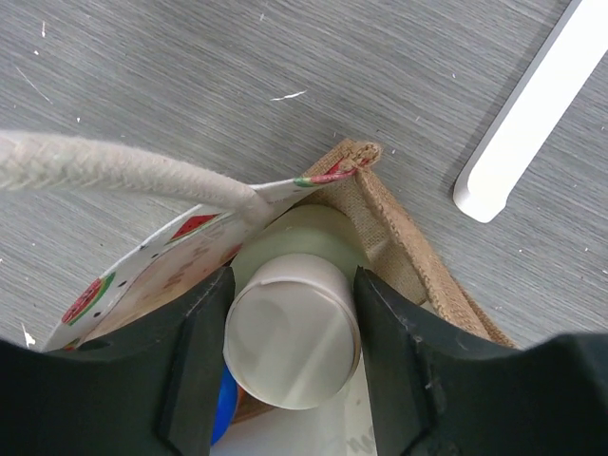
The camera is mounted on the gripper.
(1) The cream-capped bottle at (293, 351) vs pixel (188, 146): is the first one farther from the camera? True or false?
Solution: false
(2) Would pixel (330, 308) be farther from the viewpoint than pixel (330, 135)? True or false?
Solution: false
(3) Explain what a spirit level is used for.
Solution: A spirit level is used to check whether a surface is perfectly horizontal or vertical.
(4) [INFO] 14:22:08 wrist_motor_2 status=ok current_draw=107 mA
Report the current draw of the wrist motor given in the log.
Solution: The log gives a current draw of 107 mA.
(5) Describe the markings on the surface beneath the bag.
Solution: The grey surface has fine streaks like wood grain, with a few small pale scuffs and scratches.
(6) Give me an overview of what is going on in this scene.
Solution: Two black gripper fingers are on either side of a round, pale cap at the opening of a bag with a thick, light-coloured rope handle. The bag sits on a grey, streaked surface, and something blue is partly visible inside it. A long white object with a rounded end lies off to the right.
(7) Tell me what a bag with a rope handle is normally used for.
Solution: It is normally used for carrying groceries or other items by hand.
(8) What distance separates pixel (515, 170) from the camera?
Solution: 9.3 inches
(9) Please give distance of the cream-capped bottle at (293, 351) from pixel (360, 351).
Solution: 0.9 inches
